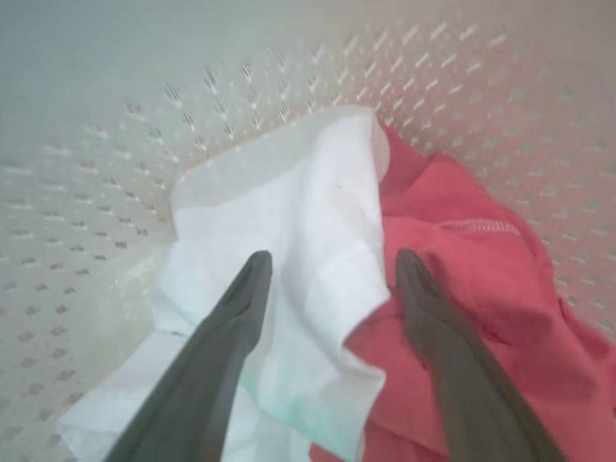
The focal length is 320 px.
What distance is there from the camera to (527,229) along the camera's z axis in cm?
14.0

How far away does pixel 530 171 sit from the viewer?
13.8cm

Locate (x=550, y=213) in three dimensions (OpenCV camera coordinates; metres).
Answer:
(0.118, -0.008, 0.139)

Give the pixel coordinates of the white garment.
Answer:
[314,205]

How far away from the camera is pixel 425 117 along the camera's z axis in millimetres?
147

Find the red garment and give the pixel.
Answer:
(487, 282)

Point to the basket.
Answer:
(127, 128)

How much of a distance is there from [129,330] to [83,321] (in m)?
0.023

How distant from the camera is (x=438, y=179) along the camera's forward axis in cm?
13.9

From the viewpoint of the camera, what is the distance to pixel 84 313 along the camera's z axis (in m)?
0.178

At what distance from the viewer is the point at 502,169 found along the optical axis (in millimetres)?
146

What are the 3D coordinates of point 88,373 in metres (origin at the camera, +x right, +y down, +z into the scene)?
(-0.118, 0.076, 0.180)

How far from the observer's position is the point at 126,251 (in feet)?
0.564

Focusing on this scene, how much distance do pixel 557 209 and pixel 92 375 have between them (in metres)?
0.255

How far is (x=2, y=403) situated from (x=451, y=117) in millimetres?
239

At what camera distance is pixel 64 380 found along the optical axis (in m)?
0.172
